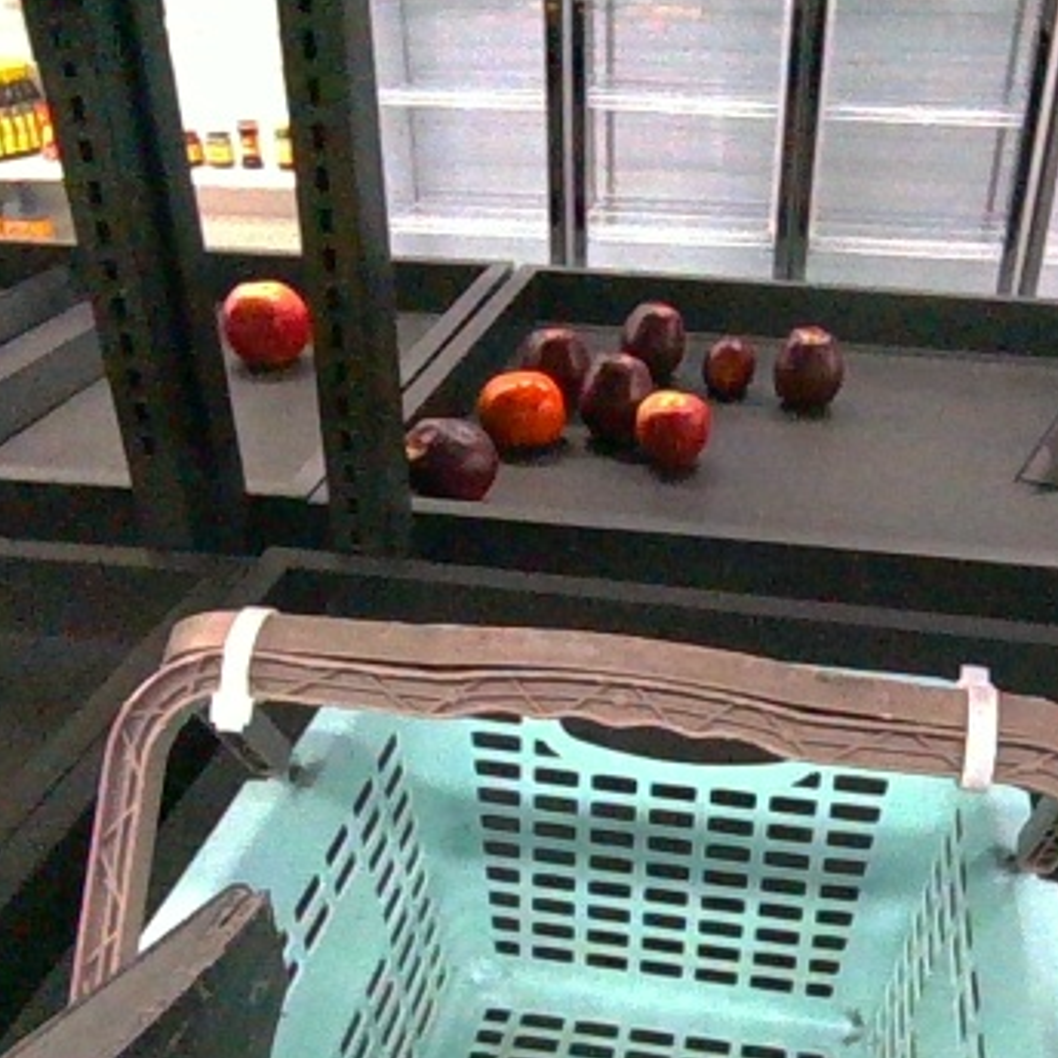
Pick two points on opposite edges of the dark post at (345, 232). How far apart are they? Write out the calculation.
Real size: about 5.2 cm
Opposite edges: (302, 236), (385, 229)
Size in the image = sqrt((385 - 302)^2 + (236 - 229)^2) = 83 px
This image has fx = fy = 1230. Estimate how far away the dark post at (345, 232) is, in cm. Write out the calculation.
Depth = focal length * real size / size in the image = 1230 * 5.2 / 83 = 77.1 cm
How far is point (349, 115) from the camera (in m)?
0.728
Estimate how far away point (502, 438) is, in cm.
127.9
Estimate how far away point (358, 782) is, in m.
0.500
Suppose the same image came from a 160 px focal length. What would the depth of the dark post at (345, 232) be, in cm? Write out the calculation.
Depth = focal length * real size / size in the image = 160 * 5.2 / 83 = 10.0 cm
